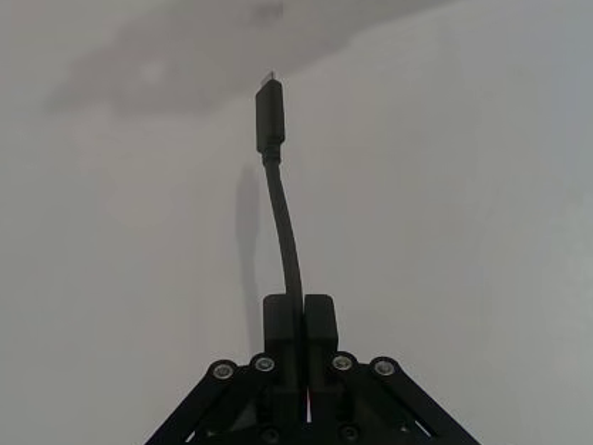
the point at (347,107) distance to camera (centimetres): 25.6
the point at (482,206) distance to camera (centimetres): 21.9
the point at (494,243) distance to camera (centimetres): 21.0
